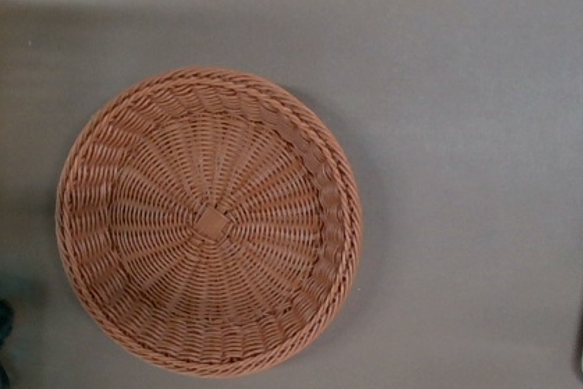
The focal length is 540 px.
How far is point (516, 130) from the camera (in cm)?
51.4
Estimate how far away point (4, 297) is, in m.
0.601
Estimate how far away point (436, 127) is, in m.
0.521
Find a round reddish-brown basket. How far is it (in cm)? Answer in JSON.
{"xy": [210, 201], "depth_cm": 54.3}
